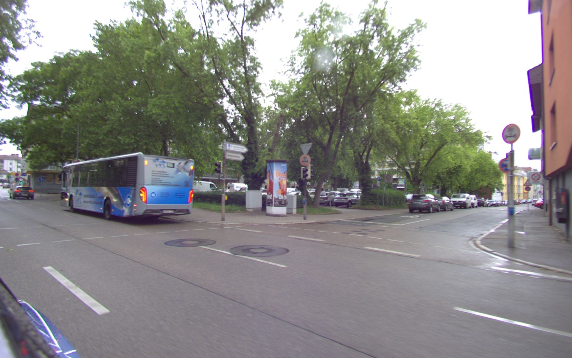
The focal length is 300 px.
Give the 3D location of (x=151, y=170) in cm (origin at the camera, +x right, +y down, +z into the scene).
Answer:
(-513, -30, 1168)

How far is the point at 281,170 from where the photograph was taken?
17.2 meters

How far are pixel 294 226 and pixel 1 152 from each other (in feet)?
144

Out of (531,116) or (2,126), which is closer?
(531,116)

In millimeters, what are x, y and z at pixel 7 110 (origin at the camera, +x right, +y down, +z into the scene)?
(-15807, -3786, 17146)

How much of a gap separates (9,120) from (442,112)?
2103 inches

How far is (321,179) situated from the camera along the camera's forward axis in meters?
23.6

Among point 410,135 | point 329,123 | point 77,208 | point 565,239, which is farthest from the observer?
point 410,135

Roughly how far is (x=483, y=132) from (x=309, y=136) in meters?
26.0

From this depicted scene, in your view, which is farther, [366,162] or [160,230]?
[366,162]

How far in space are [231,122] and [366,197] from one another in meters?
15.6

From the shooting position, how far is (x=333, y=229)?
12.5m

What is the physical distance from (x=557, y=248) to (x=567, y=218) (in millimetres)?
5421

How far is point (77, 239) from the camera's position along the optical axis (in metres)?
8.35

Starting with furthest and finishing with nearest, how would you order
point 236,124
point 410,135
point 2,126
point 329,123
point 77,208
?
point 2,126 → point 410,135 → point 329,123 → point 236,124 → point 77,208

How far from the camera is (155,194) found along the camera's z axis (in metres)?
11.8

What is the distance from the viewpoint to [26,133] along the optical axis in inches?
1486

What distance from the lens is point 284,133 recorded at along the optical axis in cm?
2554

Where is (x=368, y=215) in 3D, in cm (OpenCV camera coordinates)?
(633, 268, 2171)

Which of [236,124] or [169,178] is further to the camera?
[236,124]

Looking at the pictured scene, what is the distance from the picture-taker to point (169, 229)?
11174mm

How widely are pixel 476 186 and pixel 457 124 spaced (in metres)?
38.7

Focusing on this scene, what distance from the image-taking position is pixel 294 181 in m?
23.9
